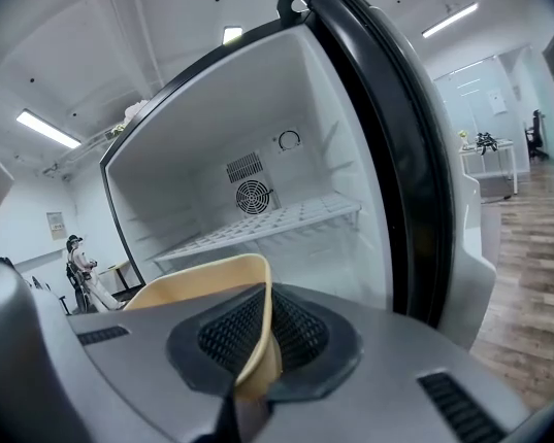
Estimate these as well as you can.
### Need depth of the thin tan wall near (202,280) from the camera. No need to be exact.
0.15 m

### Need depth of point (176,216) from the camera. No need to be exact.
0.34 m

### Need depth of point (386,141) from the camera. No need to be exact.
0.09 m

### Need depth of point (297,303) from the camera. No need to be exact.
0.09 m

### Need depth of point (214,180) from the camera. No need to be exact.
0.38 m

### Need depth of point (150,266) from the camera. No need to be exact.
0.25 m

